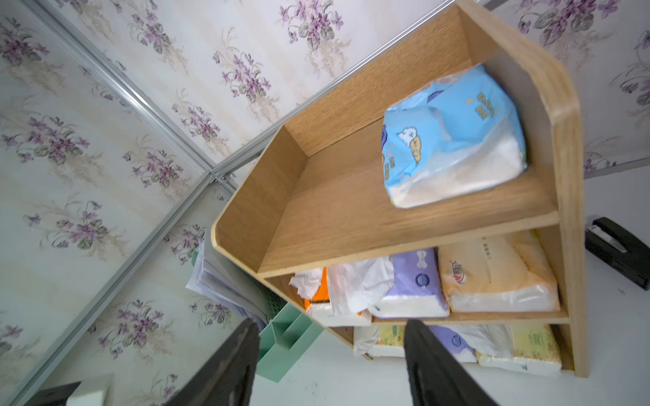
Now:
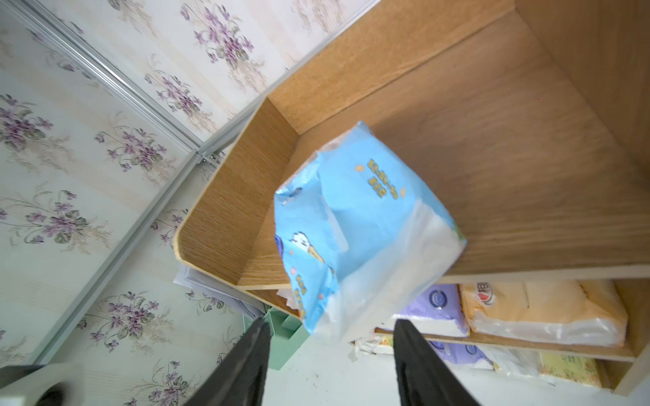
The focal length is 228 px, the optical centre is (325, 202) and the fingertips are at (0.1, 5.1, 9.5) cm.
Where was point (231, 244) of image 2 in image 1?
[253, 239]
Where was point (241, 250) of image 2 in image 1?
[261, 245]
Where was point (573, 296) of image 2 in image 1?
[520, 269]
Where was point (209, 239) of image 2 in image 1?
[237, 232]
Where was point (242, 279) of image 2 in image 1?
[262, 268]
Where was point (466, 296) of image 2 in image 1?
[444, 279]
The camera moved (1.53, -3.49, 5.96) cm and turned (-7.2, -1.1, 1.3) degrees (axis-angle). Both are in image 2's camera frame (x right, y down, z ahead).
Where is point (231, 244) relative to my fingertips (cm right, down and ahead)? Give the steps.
Same point in image 1: (253, 239)
Lens distortion: small
With the camera's turn undone = (253, 239) rotated by (7.2, 1.1, -1.3) degrees = (259, 211)
Disparity in y = 211 - 244 = -33 px
Pixels from centre = 211 - 202 = 9 px
Depth = (focal length × move down - pixels from centre × move ahead) / disparity = (228 × (-3.49) - 9 × 5.96) / (-33) = (-795.72 - 53.64) / (-33) = -849.36 / (-33) = 25.7 cm
Right of the camera ≈ -10.7 cm
Down from the camera ≈ 4.5 cm
Offset = (right, down, depth) - fingertips = (-10.7, 4.5, 25.7) - (0.1, 5.1, 9.5) = (-10.8, -0.6, 16.2) cm
Between the fingers? no
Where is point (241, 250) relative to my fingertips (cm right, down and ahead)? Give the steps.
Same point in image 1: (261, 245)
Lens distortion: small
With the camera's turn undone = (261, 245) rotated by (7.2, 1.1, -1.3) degrees = (267, 217)
Disparity in y = 217 - 250 = -33 px
Pixels from centre = 217 - 202 = 15 px
Depth = (focal length × move down - pixels from centre × move ahead) / disparity = (228 × (-3.49) - 15 × 5.96) / (-33) = (-795.72 - 89.4) / (-33) = -885.12 / (-33) = 26.8 cm
Right of the camera ≈ -9.9 cm
Down from the camera ≈ 5.3 cm
Offset = (right, down, depth) - fingertips = (-9.9, 5.3, 26.8) - (0.1, 5.1, 9.5) = (-10.0, 0.2, 17.3) cm
Between the fingers? no
